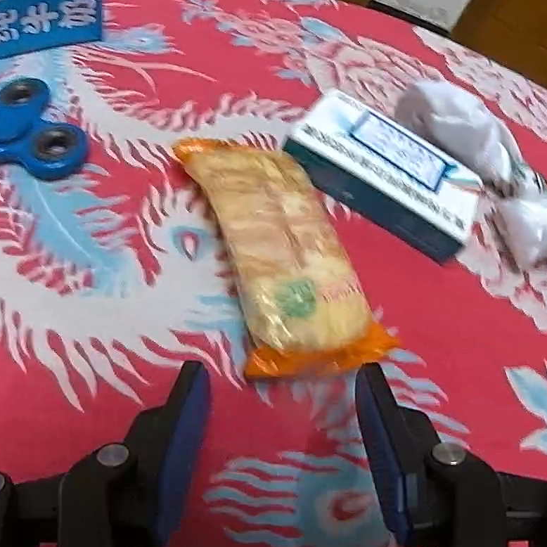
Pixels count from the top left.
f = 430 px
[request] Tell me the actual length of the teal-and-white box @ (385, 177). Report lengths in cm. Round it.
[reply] Roughly 9 cm at its longest.
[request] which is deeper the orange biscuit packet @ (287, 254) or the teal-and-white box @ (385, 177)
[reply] The teal-and-white box is more distant.
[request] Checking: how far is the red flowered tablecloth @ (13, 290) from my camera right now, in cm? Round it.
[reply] Somewhere near 13 cm.
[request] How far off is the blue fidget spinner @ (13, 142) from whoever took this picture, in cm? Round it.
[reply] Somewhere near 15 cm.
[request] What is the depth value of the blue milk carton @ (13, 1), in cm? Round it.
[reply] The depth is 16 cm.
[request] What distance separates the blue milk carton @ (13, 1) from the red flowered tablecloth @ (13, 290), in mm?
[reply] It comes to 159 mm.
